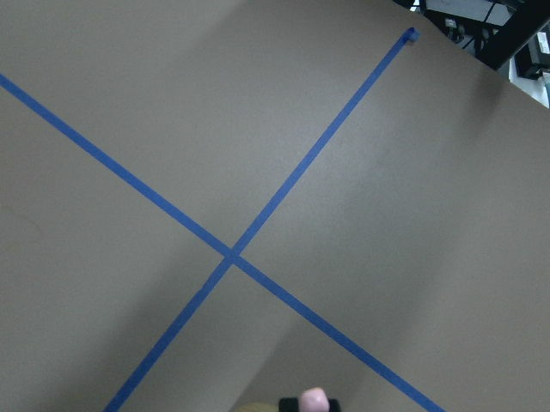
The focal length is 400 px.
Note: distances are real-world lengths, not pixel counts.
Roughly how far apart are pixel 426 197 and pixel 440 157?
0.06 meters

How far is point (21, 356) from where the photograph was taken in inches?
13.45

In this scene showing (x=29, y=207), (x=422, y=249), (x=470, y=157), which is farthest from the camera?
(x=470, y=157)

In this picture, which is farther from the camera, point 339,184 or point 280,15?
point 280,15

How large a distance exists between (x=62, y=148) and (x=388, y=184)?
1.134ft

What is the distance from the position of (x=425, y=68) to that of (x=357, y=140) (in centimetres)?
14.5

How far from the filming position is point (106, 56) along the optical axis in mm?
439

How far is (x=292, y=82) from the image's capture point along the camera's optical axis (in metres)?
0.46

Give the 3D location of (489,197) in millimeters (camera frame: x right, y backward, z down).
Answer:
(245, -457, -8)

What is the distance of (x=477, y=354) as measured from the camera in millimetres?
401

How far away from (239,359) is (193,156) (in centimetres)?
20.7

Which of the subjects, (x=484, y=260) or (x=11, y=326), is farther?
(x=484, y=260)

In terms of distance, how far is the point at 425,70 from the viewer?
1.636 ft

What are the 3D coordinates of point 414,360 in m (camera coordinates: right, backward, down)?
(0.136, -0.389, 0.153)

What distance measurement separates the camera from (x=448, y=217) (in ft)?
1.45

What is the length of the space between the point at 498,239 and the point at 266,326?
0.28 meters

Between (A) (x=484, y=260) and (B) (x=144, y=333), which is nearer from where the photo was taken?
(B) (x=144, y=333)

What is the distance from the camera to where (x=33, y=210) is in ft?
1.24

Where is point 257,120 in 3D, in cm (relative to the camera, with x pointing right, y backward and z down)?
(-2.1, -44.3, -9.4)

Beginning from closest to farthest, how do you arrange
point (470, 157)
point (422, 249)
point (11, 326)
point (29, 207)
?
1. point (11, 326)
2. point (29, 207)
3. point (422, 249)
4. point (470, 157)

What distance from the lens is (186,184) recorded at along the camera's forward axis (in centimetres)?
40.9

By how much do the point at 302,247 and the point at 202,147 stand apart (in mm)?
150

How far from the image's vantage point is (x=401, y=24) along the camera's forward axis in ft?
1.69
